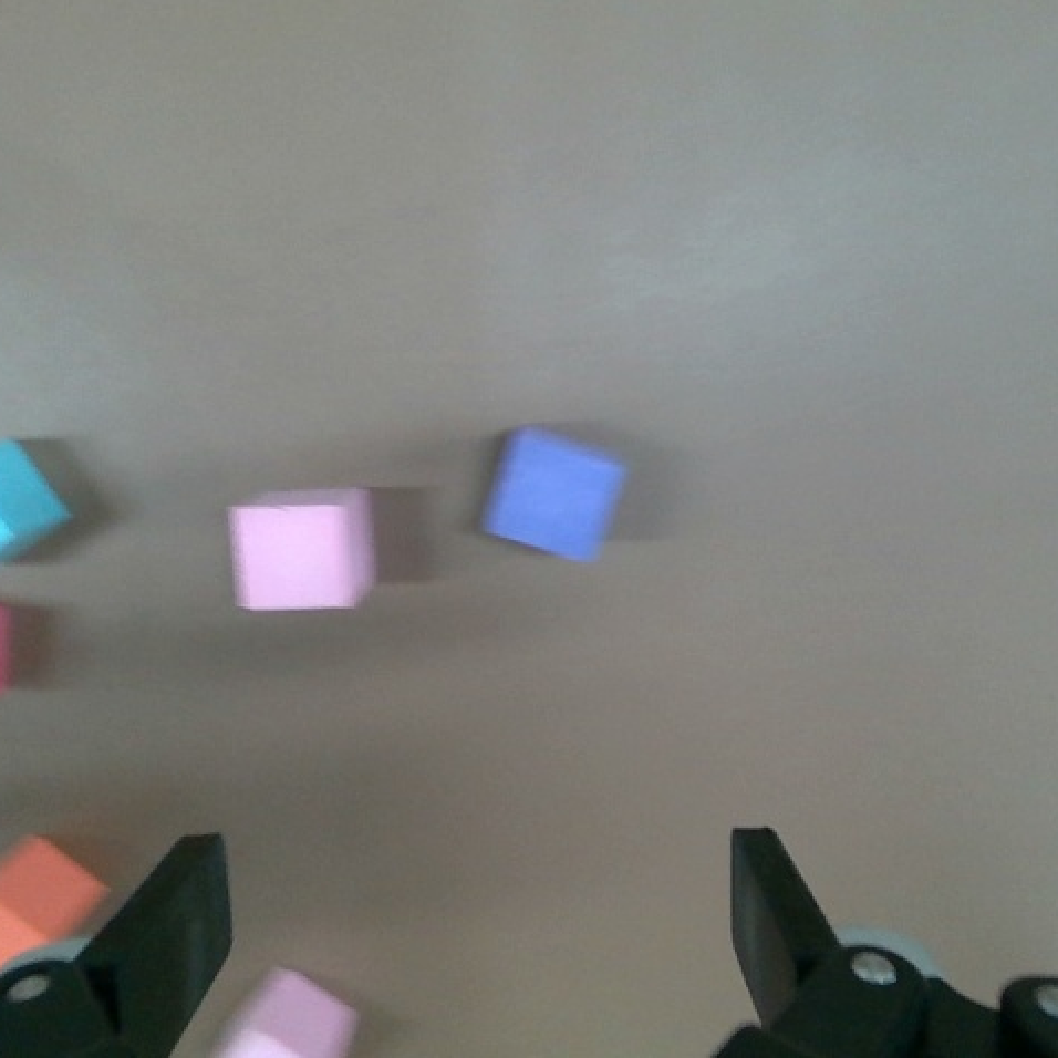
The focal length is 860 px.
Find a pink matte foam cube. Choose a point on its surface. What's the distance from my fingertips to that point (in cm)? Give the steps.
Where the fingertips would meet: at (482, 842), depth ≈ 16.4 cm
Pink matte foam cube: at (291, 1019), depth ≈ 58.0 cm
Ahead = object depth − fingertip depth = 58.0 − 16.4 = 41.6 cm
Right of the fingertips ≈ -15.8 cm
Down from the fingertips ≈ 27.4 cm
Total distance = √(ahead² + right² + down²) = √(41.6² + (-15.8)² + 27.4²) = 52.3 cm
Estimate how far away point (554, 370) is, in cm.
51.8
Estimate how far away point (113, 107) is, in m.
0.496
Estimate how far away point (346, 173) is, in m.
0.499
